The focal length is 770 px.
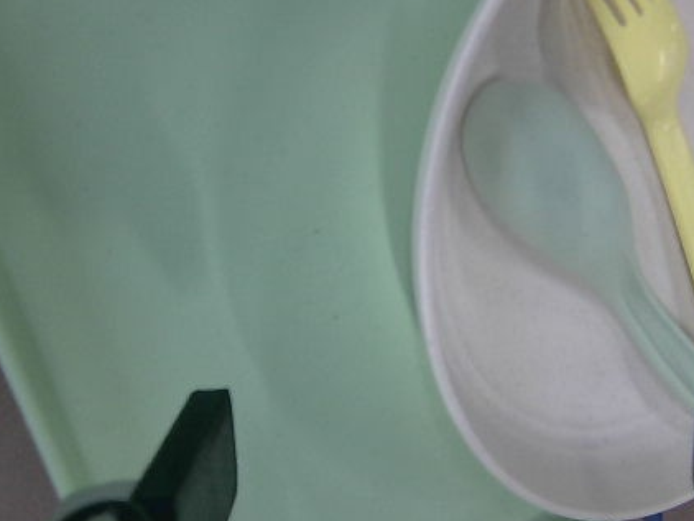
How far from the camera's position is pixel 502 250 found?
8.52 inches

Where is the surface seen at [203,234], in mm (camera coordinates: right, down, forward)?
(-33, -6, 178)

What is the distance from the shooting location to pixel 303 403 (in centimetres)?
20.1

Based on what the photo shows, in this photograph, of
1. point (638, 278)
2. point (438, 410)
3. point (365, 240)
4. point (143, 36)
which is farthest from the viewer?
point (638, 278)

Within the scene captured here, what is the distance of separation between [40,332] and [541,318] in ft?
0.455

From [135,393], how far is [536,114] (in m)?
0.126

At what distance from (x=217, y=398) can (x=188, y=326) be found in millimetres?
44

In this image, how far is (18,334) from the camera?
0.166 metres

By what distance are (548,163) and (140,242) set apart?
113 mm

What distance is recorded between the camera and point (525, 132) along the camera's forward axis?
0.683 ft

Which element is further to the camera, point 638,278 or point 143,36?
point 638,278

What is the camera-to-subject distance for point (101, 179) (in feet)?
0.542

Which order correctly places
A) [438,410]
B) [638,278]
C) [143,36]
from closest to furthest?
1. [143,36]
2. [438,410]
3. [638,278]

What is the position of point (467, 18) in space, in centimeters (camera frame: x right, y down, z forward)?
(3.1, -6.2, 19.3)

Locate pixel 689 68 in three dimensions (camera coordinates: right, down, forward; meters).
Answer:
(0.108, -0.061, 0.232)

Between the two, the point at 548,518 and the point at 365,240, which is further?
the point at 548,518

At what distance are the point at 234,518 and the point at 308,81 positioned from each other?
112mm

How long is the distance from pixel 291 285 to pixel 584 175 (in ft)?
0.312

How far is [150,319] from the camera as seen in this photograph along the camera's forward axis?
0.584 feet

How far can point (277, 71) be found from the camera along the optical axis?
0.175 m

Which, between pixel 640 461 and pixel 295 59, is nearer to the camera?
pixel 295 59

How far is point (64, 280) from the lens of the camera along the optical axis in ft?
0.550

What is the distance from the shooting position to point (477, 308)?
0.713 ft
